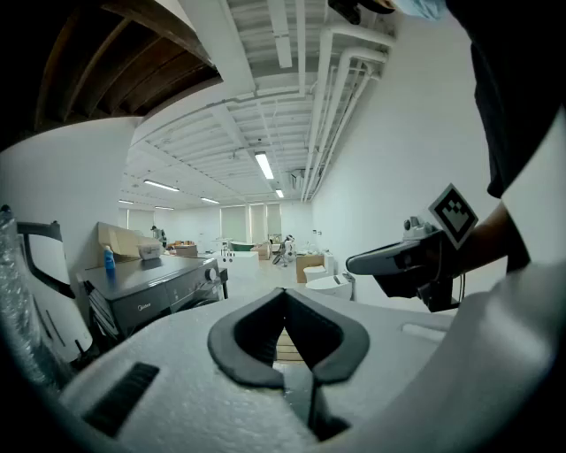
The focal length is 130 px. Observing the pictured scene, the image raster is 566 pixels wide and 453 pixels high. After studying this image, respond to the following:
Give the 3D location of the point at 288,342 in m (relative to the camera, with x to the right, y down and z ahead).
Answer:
(0.057, 1.225, 1.086)

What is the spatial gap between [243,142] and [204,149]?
3.090 feet

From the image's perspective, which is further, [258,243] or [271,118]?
[258,243]

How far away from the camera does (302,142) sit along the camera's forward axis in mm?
2377

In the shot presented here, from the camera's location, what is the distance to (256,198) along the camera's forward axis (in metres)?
5.09

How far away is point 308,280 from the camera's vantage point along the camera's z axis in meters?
2.63

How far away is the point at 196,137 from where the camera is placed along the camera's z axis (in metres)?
1.88

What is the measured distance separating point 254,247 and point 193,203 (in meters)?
3.08

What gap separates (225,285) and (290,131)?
2.53m

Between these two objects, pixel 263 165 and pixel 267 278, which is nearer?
pixel 263 165

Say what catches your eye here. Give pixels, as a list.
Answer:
- washing machine (155,287)

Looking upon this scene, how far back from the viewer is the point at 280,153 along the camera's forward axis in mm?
2721

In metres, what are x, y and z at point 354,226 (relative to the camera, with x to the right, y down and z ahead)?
(1.009, 0.064, 1.769)

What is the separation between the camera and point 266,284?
9.791 feet

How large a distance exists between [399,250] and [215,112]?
1973 mm

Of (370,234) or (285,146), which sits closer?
(370,234)

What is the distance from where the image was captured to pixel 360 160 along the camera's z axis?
4.720 ft

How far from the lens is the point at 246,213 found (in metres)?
5.17
